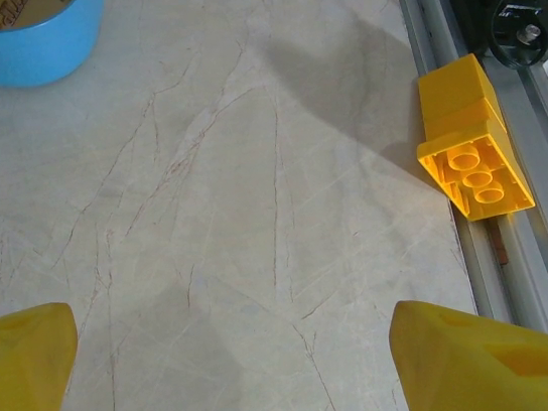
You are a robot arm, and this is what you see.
L/R offset to the blue tray at (x=38, y=53): left: 9.3 cm
range to the blue tray at (x=38, y=53): 19.0 cm
